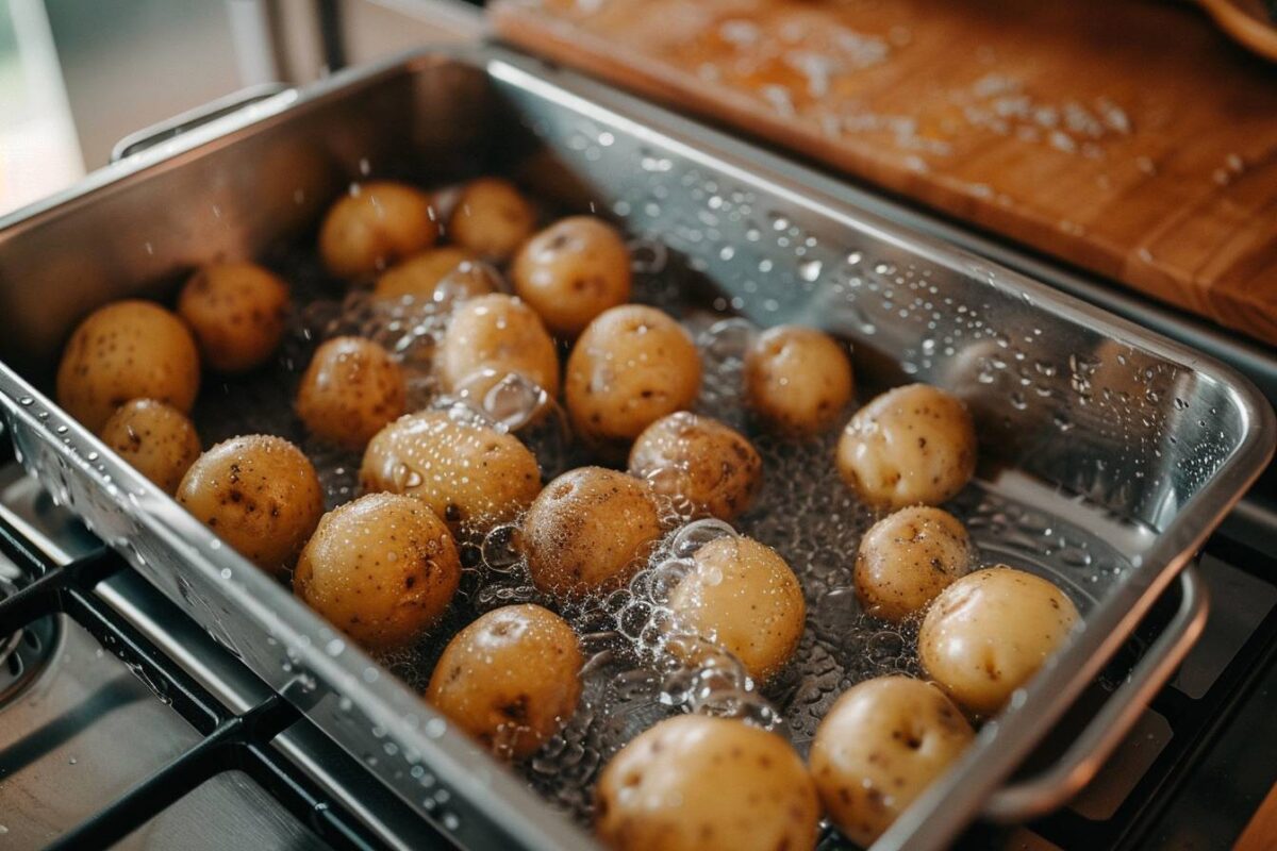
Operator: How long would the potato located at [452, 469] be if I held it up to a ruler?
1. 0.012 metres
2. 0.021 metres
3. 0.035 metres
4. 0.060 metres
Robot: 4
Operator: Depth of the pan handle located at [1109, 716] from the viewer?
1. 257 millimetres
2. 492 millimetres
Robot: 2
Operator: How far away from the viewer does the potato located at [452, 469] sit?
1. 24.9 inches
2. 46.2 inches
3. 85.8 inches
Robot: 1
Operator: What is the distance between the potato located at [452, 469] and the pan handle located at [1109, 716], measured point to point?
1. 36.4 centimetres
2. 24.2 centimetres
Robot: 2
